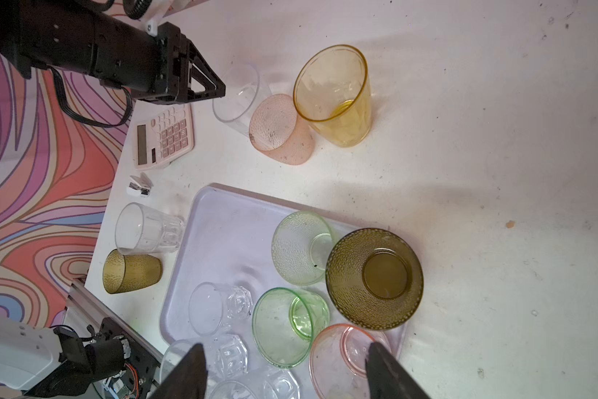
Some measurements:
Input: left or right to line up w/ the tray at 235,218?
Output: Left.
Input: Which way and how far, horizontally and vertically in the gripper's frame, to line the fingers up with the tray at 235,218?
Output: 76 millimetres left; 99 millimetres down.
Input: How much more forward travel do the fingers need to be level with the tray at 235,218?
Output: 304 millimetres.
